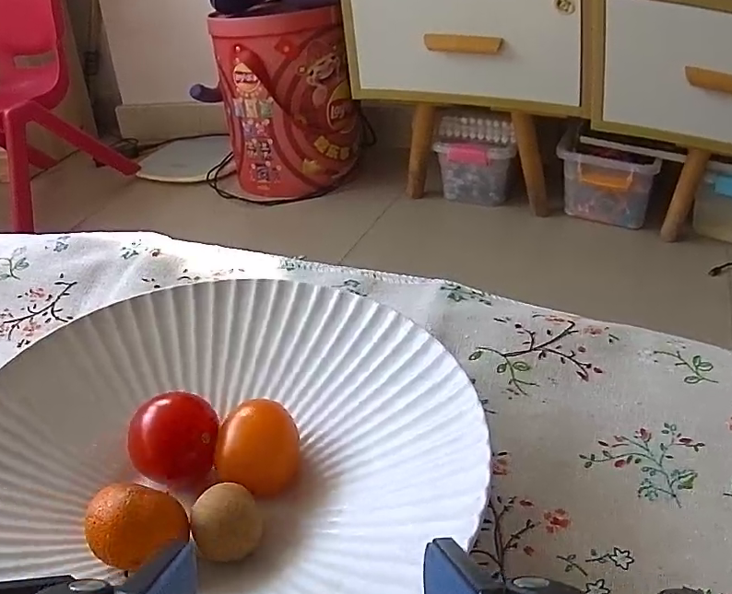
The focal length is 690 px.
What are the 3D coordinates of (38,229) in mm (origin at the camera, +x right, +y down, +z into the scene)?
(-654, -152, 1274)

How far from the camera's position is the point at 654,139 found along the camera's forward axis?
1.005 metres

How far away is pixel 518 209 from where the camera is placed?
1151mm

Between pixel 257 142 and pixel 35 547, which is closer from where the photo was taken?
pixel 35 547

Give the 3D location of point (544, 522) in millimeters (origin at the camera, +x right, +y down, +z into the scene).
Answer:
(67, 82, 239)

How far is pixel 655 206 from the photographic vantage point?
3.499 feet

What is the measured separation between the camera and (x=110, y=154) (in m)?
1.328

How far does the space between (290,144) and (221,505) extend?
1045 millimetres

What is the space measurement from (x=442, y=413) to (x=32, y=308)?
10.30 inches

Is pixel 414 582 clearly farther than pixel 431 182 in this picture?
No

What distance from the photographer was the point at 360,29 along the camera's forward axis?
103.0cm

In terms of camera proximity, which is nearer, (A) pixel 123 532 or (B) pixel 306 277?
(A) pixel 123 532

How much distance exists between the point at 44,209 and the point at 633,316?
1155 millimetres

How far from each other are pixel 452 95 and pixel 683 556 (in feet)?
3.012

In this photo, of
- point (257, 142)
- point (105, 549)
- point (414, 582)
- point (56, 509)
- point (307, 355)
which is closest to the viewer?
point (414, 582)

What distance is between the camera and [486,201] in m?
1.164

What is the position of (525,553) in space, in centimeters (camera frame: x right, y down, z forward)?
(5.8, 8.9, 22.7)

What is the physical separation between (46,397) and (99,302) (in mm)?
113

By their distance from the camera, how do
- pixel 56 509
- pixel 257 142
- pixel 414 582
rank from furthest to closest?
1. pixel 257 142
2. pixel 56 509
3. pixel 414 582

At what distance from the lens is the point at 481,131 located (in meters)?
1.100

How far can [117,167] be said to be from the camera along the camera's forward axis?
135.4cm

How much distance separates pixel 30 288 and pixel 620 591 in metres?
0.356

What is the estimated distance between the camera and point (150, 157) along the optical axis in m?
1.476
